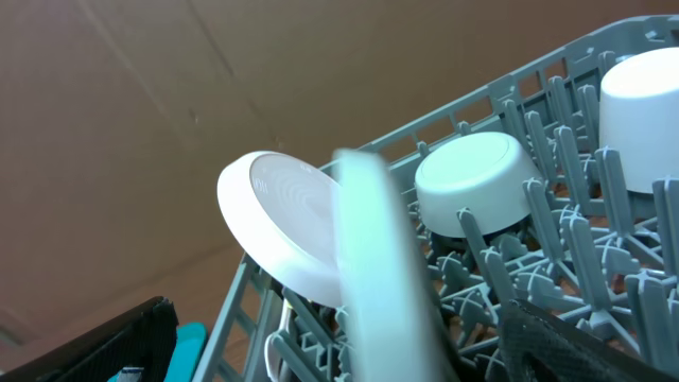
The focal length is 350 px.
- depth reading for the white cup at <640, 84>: 22.7 cm
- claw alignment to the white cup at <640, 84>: right: 20.1 cm, up: 4.0 cm
